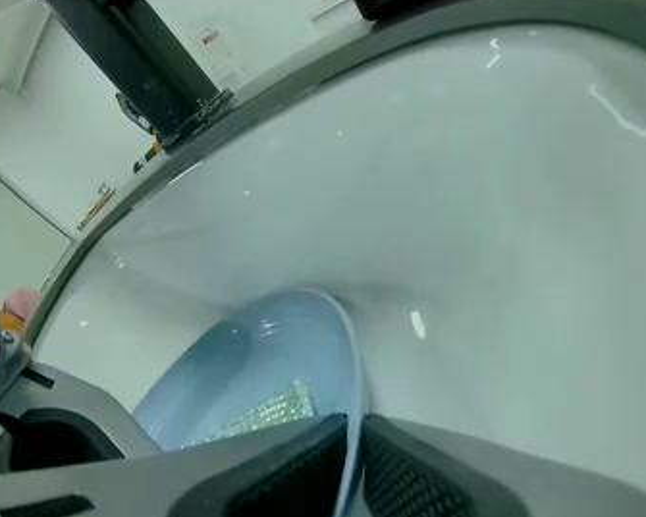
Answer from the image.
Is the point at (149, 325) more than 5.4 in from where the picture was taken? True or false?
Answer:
True
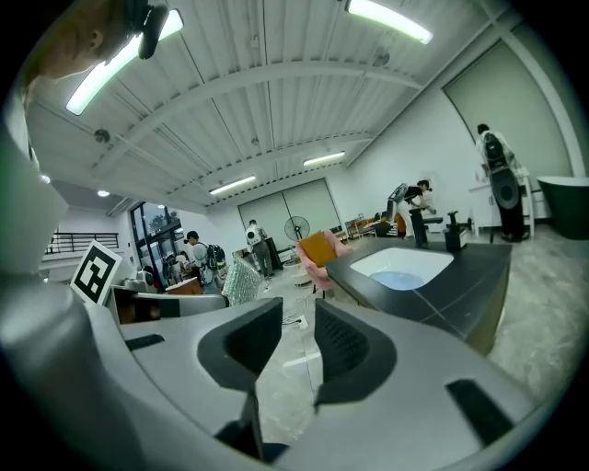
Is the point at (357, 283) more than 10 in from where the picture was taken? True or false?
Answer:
True
